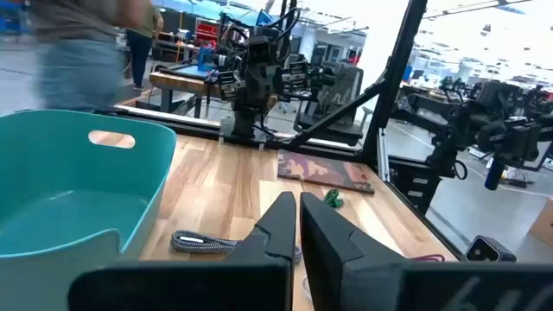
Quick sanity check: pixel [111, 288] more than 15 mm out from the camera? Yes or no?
yes

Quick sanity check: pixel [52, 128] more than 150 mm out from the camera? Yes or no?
yes

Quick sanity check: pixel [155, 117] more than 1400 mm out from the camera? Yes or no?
no

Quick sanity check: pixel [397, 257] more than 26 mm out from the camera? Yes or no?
yes

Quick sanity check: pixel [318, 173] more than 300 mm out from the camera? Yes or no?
yes

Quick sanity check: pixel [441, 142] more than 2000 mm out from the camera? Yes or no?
no

